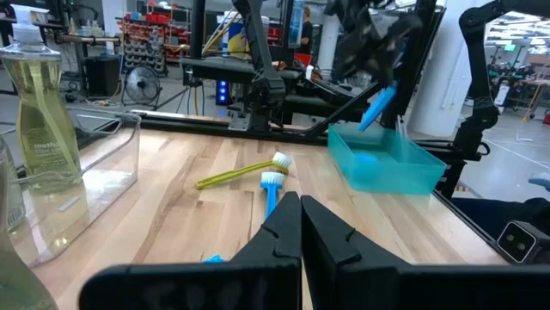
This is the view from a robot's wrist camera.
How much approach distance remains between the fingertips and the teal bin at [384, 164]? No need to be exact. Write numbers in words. Thirty-eight centimetres.
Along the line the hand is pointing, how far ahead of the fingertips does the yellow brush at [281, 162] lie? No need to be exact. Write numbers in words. Forty-one centimetres.
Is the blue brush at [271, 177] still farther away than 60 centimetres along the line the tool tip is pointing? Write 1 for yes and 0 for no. 0
